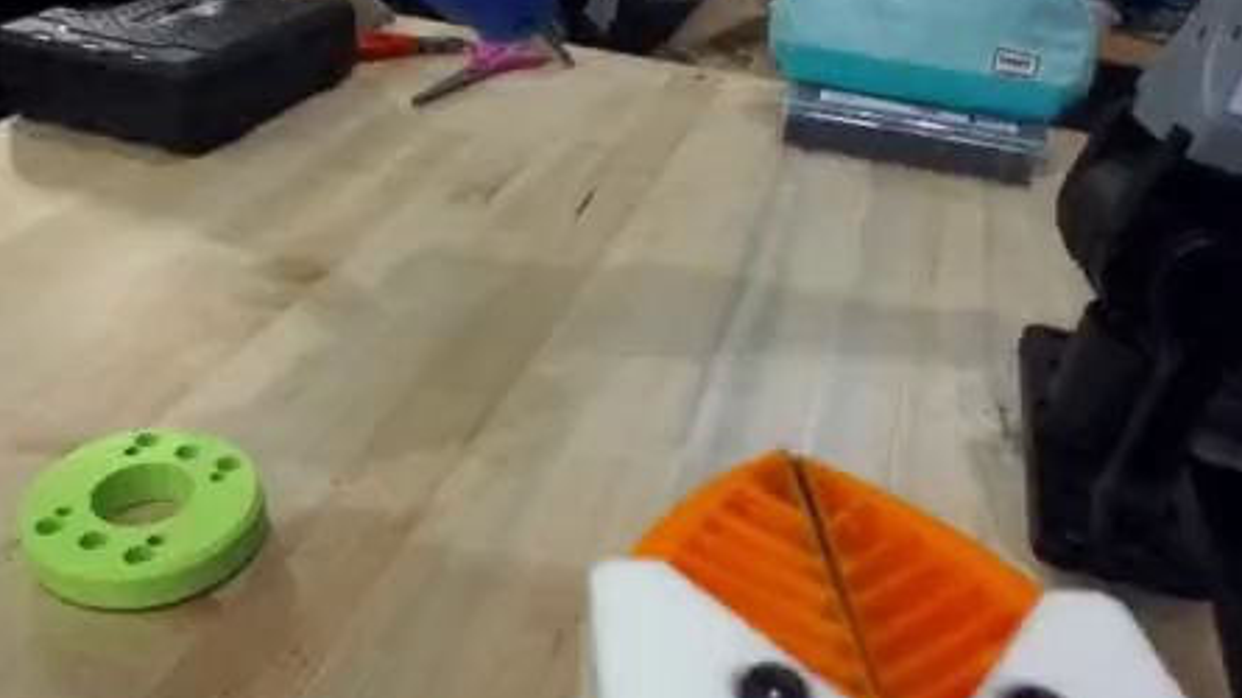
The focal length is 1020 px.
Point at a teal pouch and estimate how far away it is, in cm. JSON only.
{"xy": [953, 32], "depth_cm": 73.5}
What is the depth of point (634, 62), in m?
0.934
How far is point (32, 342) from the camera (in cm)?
50.8
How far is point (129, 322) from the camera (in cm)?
52.8
